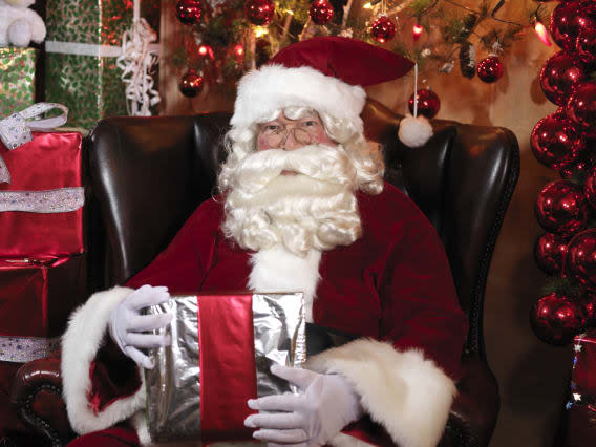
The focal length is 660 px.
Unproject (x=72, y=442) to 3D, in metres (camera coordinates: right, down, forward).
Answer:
(-0.55, 0.54, 1.63)

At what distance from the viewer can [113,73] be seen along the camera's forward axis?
3.25 m

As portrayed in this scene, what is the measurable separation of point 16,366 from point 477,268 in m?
1.62

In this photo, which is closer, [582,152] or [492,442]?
[582,152]

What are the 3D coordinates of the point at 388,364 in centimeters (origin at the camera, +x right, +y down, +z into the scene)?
(22, 35, 165)

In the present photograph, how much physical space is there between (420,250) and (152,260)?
0.90 meters

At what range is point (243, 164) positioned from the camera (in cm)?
214

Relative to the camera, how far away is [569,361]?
2.92 meters

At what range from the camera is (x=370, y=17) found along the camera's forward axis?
304 cm

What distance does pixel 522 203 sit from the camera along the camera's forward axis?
122 inches

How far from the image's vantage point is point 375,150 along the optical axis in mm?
2246

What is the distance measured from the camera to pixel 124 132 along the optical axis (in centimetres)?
222

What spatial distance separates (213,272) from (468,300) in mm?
808

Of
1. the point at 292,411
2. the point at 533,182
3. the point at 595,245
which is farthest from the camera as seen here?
the point at 533,182

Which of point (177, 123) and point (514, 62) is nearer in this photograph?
point (177, 123)

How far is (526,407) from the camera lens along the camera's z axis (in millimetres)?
3114

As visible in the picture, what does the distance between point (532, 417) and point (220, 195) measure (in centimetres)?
185

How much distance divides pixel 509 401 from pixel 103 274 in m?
1.97

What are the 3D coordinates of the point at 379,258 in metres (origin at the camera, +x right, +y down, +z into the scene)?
(0.25, 0.11, 2.03)

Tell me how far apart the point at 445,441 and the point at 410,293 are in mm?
415

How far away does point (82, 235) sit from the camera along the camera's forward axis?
247 centimetres

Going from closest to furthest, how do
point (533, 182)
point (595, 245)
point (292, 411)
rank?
point (292, 411)
point (595, 245)
point (533, 182)

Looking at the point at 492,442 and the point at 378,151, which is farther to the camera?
the point at 492,442
